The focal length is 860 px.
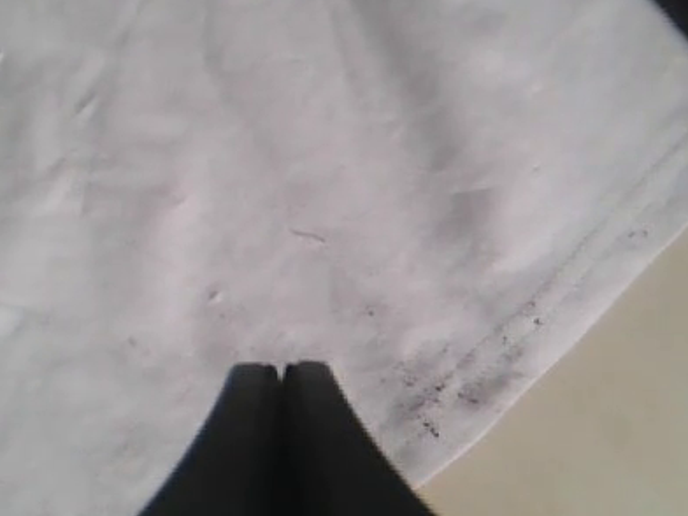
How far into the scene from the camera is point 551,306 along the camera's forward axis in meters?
0.285

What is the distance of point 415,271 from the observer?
28.2 centimetres

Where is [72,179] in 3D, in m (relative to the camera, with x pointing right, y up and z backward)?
(-0.088, 0.025, -0.274)

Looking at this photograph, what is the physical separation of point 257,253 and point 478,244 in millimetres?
71

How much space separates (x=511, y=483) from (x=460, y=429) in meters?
0.023

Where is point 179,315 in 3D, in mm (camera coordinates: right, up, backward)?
(-53, -19, -279)

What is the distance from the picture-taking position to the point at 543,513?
0.289m

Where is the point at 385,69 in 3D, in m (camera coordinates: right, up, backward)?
(0.013, 0.061, -0.279)

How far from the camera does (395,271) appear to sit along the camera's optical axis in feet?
0.924

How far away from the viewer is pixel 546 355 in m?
0.286

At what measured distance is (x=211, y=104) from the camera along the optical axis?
10.85 inches

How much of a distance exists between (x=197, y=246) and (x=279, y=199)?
0.101 ft

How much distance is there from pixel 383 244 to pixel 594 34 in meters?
0.096

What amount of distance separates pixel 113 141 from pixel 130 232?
1.19 inches

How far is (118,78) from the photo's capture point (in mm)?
273

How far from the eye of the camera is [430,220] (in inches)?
11.08

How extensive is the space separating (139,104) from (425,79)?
0.093 metres

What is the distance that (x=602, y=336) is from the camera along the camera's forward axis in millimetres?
287
